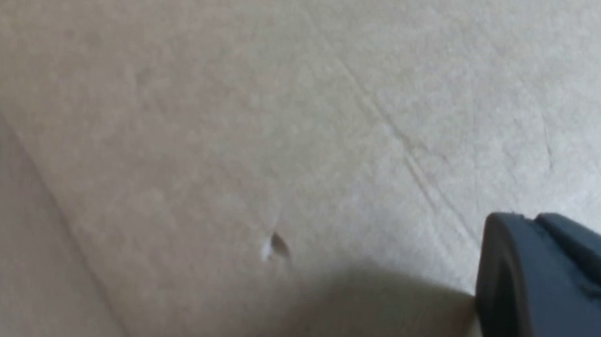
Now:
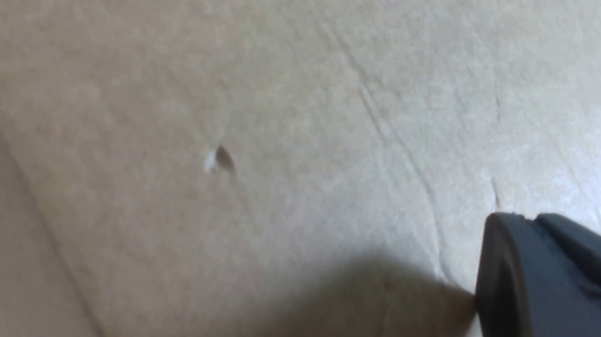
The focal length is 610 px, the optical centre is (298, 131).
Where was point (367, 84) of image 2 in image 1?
[412, 152]
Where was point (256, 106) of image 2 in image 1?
[306, 190]
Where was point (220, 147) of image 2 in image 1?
[275, 235]
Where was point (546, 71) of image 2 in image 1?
[598, 111]
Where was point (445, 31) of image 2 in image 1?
[488, 85]
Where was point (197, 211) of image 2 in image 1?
[257, 300]
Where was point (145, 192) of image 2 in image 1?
[208, 287]
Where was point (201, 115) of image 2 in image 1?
[255, 206]
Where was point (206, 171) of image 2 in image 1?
[263, 259]
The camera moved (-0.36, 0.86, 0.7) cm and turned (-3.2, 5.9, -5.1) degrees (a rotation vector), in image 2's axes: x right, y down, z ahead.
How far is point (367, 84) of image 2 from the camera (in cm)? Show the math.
In image 1: (412, 152)
Lens distortion: small
Without the rotation = (412, 152) rotated by (3.2, -5.9, 5.1) degrees = (347, 125)
Disparity in y = 125 - 84 = 41 px
Pixels from centre = 125 - 131 = -6 px
Depth = (focal length * move down - pixels from centre * move ahead) / disparity = (610 * 0.86 - (-6) * 0.7) / 41 = (524.6 - (-4.2)) / 41 = 528.8 / 41 = 12.9 cm
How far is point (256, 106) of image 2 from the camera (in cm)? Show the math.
In image 1: (306, 190)
Lens distortion: small
Without the rotation = (306, 190) rotated by (3.2, -5.9, 5.1) degrees = (239, 154)
Disparity in y = 154 - 106 = 48 px
Pixels from centre = 154 - 131 = 23 px
Depth = (focal length * move down - pixels from centre * move ahead) / disparity = (610 * 0.86 - 23 * 0.7) / 48 = (524.6 - 16.1) / 48 = 508.5 / 48 = 10.6 cm
